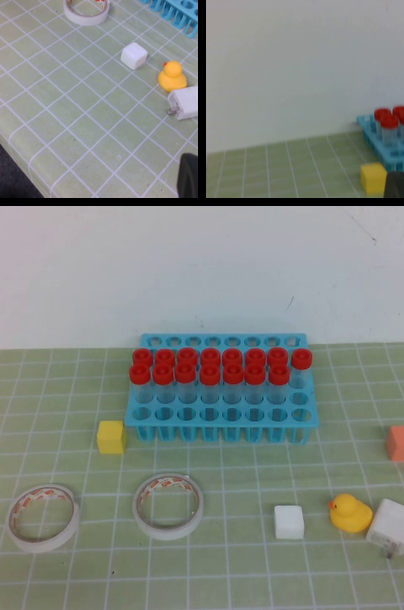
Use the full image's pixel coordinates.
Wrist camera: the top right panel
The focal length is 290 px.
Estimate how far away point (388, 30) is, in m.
0.626
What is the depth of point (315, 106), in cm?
68.9
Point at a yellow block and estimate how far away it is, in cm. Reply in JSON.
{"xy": [373, 178], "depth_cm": 51.0}
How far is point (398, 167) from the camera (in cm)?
53.5
